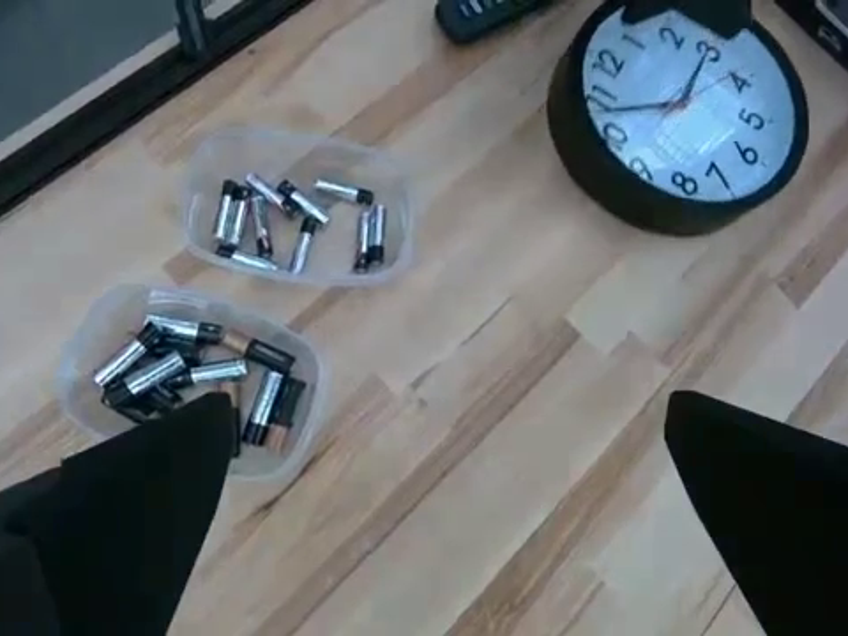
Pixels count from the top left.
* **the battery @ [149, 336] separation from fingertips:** 0.332 m.
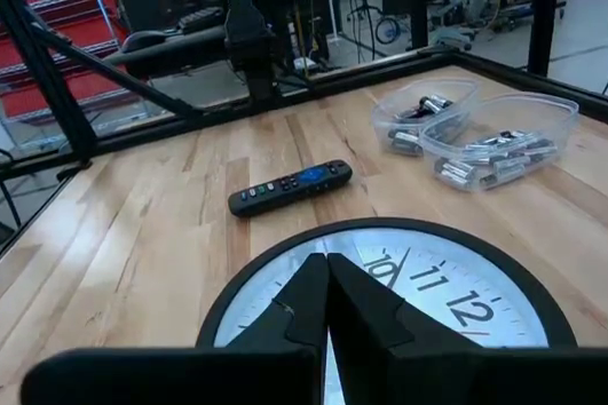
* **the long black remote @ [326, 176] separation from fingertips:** 0.301 m.
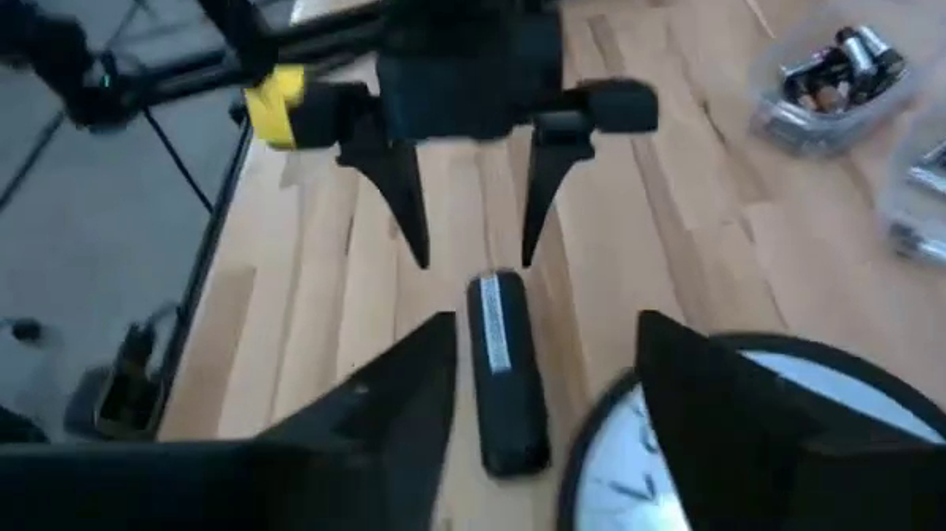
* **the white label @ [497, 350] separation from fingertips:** 0.223 m.
